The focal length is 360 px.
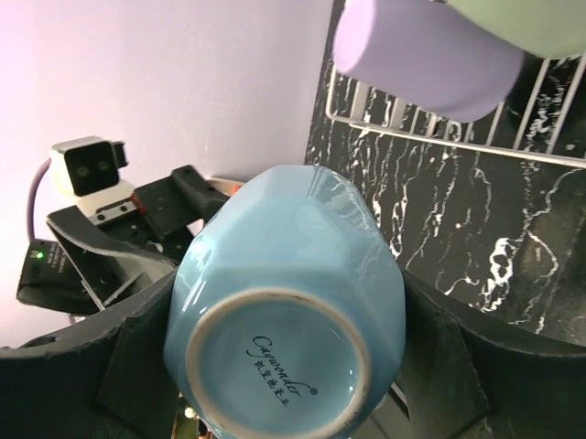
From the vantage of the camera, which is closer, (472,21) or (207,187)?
(472,21)

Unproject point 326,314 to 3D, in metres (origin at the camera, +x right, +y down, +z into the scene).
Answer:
(0.007, 0.021, 0.082)

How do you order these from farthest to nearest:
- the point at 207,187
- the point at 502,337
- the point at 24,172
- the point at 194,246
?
the point at 24,172
the point at 207,187
the point at 194,246
the point at 502,337

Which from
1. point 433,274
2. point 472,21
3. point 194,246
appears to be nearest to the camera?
point 194,246

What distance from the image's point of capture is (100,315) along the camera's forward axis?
0.292ft

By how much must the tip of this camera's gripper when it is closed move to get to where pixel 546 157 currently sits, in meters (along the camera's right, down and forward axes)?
(0.175, -0.065, 0.097)

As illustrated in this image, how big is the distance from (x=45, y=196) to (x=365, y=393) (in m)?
0.767

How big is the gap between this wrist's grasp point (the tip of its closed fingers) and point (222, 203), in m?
0.167

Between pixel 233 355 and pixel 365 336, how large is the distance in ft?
0.107

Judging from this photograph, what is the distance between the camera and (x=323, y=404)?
90 mm

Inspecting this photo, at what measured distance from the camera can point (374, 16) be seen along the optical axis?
9.43 inches

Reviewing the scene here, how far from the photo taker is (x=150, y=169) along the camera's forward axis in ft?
2.446

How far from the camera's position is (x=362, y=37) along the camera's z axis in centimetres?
24.9

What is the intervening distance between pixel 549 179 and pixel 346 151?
0.366 metres

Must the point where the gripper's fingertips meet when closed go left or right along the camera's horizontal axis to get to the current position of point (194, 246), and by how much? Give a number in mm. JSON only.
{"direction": "left", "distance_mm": 28}

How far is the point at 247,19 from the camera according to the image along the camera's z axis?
71.3cm

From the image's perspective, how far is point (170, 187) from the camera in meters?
0.329

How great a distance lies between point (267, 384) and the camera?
89mm

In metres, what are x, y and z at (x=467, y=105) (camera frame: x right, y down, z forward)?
(0.141, -0.097, 0.293)

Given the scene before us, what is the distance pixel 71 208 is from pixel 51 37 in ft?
1.827

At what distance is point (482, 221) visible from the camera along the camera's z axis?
0.351 m

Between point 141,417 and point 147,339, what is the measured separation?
0.018 meters

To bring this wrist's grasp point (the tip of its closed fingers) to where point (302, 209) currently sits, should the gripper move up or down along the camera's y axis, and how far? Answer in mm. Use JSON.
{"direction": "up", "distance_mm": 23}

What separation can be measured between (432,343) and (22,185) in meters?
0.821

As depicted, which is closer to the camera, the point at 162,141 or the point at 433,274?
the point at 433,274

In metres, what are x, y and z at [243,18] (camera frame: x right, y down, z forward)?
(-0.107, -0.409, 0.711)
